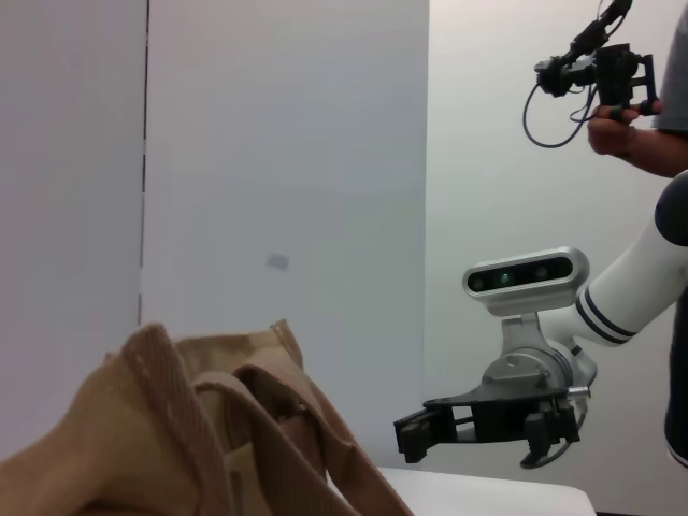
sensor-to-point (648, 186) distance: 2.2 meters.
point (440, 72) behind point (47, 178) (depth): 1.5 meters.
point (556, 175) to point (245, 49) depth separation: 1.3 meters.
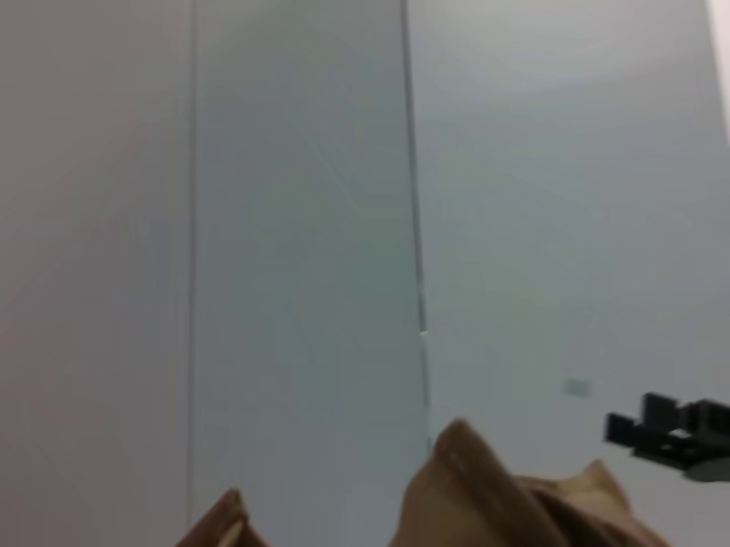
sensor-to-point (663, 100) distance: 0.9 meters.
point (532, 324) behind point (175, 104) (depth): 0.2 meters.
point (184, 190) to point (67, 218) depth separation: 0.1 meters.
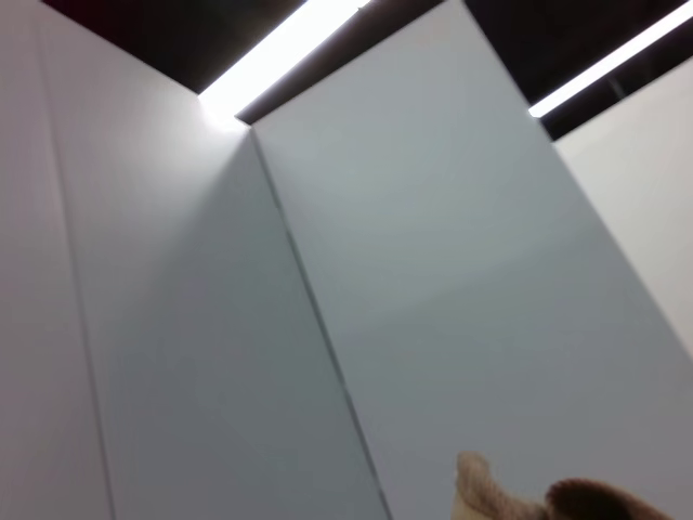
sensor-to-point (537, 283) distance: 0.8 meters.
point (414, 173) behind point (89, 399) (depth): 0.4 meters.
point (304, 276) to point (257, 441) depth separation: 0.3 meters.
